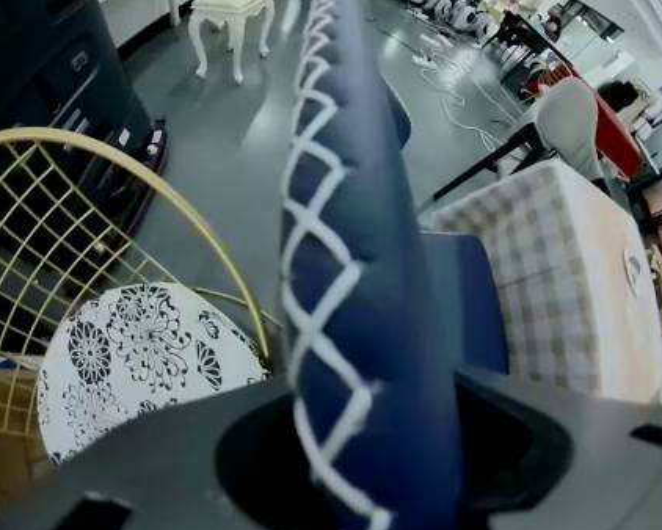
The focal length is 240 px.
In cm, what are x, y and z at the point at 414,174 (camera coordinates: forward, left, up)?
(108.5, -40.8, 45.9)

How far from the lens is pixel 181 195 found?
0.855m

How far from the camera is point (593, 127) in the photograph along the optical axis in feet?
1.500

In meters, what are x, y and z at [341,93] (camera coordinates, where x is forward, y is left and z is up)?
(0.066, -0.001, 0.055)

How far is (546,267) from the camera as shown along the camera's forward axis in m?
0.362

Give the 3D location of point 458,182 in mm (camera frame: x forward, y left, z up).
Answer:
(851, -522, 348)

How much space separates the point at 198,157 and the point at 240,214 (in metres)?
0.325

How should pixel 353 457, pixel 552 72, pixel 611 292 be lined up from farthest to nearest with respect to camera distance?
pixel 552 72 → pixel 611 292 → pixel 353 457

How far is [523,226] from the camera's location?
0.435 m

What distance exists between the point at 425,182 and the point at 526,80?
2356 mm

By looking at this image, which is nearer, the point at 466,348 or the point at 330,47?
the point at 330,47

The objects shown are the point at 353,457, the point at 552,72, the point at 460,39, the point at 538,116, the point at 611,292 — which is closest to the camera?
the point at 353,457

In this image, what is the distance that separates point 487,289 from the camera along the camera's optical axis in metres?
0.482

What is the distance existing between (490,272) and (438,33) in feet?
9.948

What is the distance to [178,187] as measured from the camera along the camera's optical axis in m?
0.854

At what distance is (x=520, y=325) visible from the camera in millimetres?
416

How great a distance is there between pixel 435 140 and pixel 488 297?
3.664 feet

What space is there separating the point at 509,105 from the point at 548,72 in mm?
664

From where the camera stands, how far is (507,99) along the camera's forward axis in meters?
1.597

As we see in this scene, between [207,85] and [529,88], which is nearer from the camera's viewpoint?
[207,85]

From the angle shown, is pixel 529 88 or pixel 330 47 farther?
pixel 529 88

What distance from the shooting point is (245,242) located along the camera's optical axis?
33.75 inches

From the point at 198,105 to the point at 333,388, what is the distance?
4.457 feet
